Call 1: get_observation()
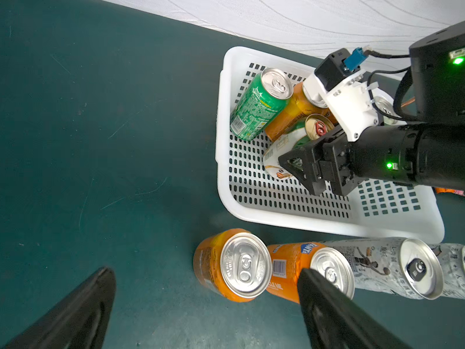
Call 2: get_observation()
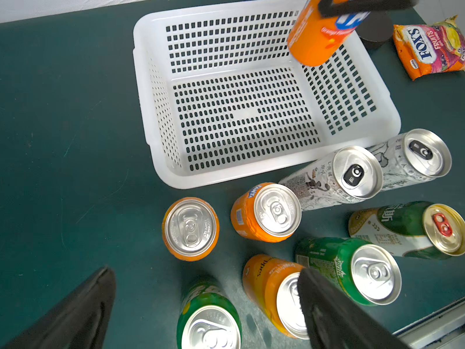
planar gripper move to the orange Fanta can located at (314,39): Right by 12.8 centimetres, then up by 11.2 centimetres
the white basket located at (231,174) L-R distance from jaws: Right by 2.9 centimetres
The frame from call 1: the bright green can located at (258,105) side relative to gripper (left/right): Right
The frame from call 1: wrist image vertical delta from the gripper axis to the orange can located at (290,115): Up by 1.8 centimetres
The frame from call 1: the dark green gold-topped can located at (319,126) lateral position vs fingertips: Right by 16.0 centimetres
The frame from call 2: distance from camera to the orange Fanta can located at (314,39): 23.1 centimetres
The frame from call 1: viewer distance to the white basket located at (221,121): 25.6 centimetres
